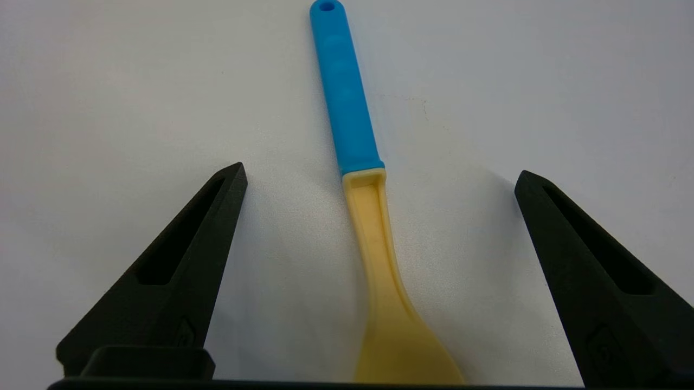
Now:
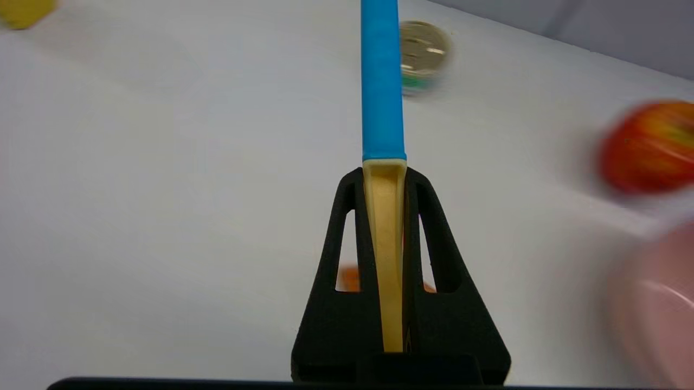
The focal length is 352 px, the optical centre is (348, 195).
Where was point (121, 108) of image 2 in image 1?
out of view
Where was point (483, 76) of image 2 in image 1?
out of view
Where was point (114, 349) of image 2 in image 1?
out of view
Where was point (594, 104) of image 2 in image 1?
out of view
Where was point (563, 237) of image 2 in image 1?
out of view
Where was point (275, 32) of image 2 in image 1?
out of view
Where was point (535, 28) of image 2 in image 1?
out of view
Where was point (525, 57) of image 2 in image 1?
out of view
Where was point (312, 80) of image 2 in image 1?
out of view
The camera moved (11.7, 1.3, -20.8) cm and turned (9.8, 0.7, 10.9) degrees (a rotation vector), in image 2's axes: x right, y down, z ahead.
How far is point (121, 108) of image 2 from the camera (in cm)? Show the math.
Same point in image 1: out of view, so can't triangulate
Estimated depth ≈ 42.3 cm
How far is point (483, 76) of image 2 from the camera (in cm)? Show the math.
Same point in image 1: out of view, so can't triangulate
Estimated depth ≈ 43.5 cm
